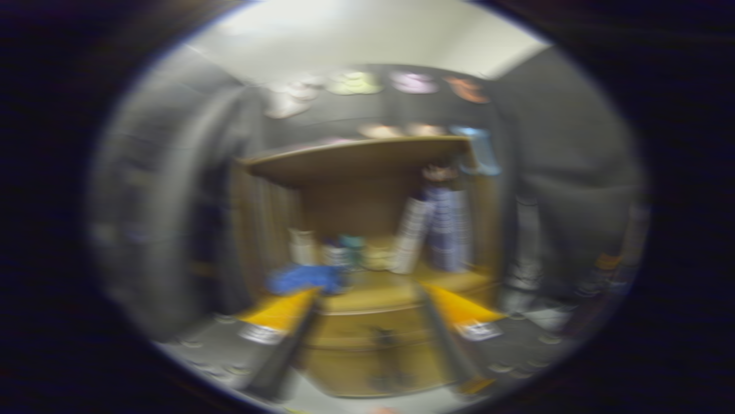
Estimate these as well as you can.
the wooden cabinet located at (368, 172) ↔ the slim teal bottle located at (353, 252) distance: 30.6cm
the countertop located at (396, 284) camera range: 45.2cm
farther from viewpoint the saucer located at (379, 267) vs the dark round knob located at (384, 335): the saucer
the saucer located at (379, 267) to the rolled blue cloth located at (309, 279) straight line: 25.6cm
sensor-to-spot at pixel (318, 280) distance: 39.9cm
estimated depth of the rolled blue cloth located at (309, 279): 40.4cm
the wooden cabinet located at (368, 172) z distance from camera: 61.1cm
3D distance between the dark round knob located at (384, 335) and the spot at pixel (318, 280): 20.5cm
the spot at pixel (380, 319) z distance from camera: 32.8cm
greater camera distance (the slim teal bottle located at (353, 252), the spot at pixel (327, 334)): the slim teal bottle located at (353, 252)
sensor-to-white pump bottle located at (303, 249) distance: 57.8cm
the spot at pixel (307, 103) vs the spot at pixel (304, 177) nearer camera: the spot at pixel (304, 177)
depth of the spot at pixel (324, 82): 85.0cm
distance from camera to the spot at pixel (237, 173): 69.0cm
